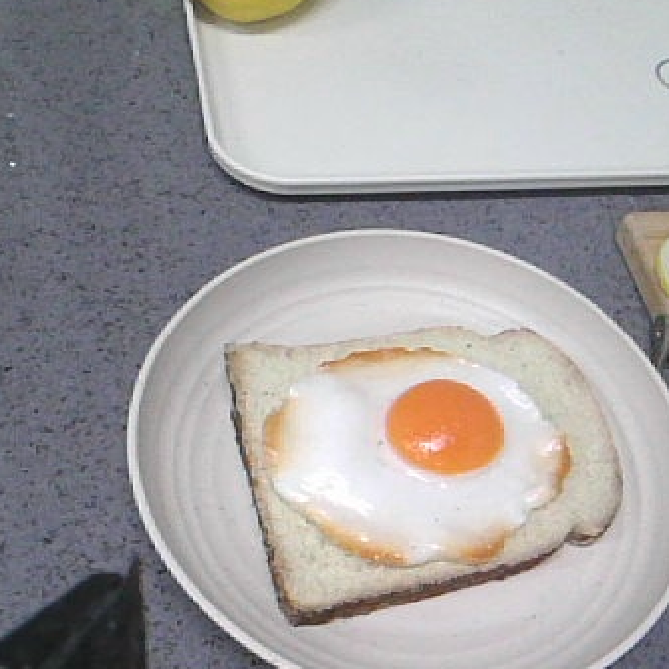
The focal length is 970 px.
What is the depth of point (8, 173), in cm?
41.0
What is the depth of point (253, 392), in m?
0.339
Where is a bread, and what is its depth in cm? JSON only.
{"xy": [326, 584], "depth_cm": 30.5}
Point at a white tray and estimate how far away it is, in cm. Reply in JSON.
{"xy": [409, 80], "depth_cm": 50.0}
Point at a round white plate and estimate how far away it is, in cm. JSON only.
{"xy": [515, 640], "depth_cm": 31.9}
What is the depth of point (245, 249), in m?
0.410
